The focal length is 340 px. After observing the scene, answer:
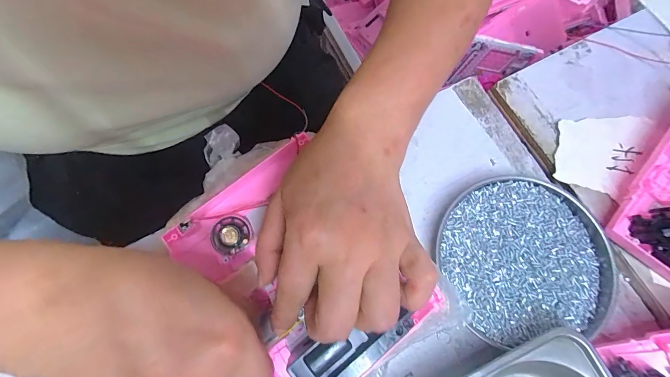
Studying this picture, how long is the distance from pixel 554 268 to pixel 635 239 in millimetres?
65

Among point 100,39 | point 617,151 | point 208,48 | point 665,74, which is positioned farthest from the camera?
point 665,74

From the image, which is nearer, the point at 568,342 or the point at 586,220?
the point at 568,342

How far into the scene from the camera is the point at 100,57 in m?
0.191

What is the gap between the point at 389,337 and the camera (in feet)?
0.727

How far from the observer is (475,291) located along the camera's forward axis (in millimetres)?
265

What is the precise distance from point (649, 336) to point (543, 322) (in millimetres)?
69

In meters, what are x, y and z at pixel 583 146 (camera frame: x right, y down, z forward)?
(0.224, -0.038, 0.308)

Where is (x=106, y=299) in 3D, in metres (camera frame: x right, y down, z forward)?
(-0.100, 0.049, 0.150)

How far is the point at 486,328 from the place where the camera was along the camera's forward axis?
0.828ft

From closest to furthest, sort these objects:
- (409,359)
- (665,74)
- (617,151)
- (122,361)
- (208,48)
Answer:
1. (122,361)
2. (208,48)
3. (409,359)
4. (617,151)
5. (665,74)

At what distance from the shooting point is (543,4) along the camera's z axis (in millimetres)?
638

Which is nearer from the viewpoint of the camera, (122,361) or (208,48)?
(122,361)

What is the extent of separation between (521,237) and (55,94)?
33.3cm

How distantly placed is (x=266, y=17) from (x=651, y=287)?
0.362 metres

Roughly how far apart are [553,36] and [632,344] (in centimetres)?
62.5

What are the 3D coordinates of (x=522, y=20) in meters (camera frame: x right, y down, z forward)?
(0.364, -0.326, 0.661)

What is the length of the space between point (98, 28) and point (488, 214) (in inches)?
11.52

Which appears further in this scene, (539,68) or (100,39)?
(539,68)

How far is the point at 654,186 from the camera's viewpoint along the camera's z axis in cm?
27.9

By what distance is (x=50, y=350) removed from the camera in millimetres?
147

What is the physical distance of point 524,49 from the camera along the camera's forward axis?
25.22 inches

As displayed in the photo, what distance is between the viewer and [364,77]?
0.226 meters
